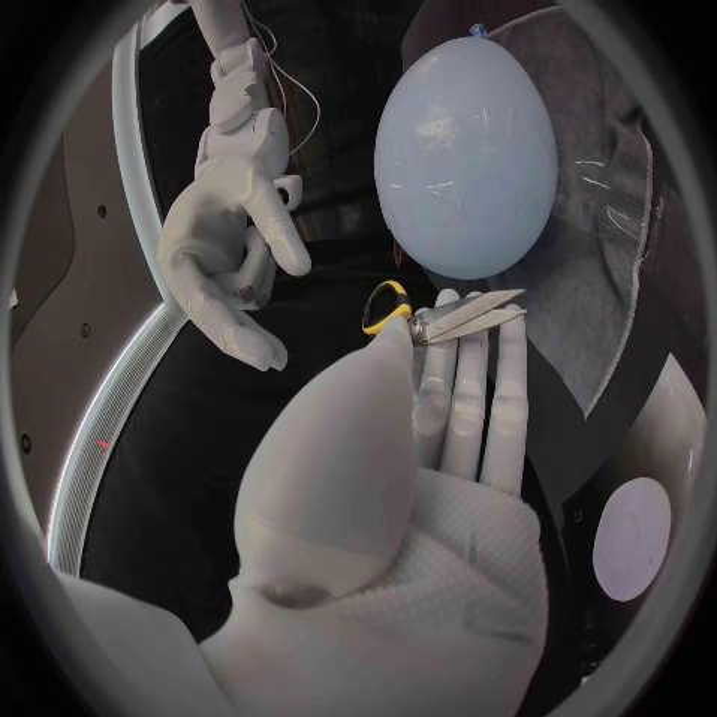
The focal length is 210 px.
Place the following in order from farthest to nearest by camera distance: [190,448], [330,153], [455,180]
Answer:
[330,153] > [190,448] > [455,180]

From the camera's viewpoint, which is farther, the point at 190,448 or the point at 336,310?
the point at 336,310

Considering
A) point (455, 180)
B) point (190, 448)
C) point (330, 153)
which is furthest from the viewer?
point (330, 153)

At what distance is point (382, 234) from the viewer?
47.53 inches

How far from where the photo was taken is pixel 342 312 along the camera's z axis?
1026 millimetres

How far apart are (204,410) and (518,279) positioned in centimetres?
104.4

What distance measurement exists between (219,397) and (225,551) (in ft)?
1.72

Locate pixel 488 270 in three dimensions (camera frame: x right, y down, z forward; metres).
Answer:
(0.116, -0.063, 0.152)

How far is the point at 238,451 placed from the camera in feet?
1.97

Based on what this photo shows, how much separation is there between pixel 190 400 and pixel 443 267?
1.08 metres

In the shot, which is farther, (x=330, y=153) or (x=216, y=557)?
(x=330, y=153)

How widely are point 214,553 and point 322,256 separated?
132.0 cm

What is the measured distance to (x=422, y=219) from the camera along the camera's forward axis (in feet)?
0.47

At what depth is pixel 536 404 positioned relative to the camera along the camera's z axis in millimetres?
176

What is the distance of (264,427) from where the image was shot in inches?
25.63

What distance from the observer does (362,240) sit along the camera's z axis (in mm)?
1219

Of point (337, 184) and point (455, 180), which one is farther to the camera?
point (337, 184)

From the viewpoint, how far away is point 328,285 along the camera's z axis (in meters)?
1.23

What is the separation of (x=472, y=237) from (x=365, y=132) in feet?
3.89

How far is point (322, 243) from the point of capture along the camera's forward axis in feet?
3.99

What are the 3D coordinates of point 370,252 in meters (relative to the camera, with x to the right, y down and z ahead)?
(0.076, -0.551, 1.244)

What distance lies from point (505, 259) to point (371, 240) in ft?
3.98

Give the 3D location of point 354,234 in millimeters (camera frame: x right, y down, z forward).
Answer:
(-30, -640, 1213)
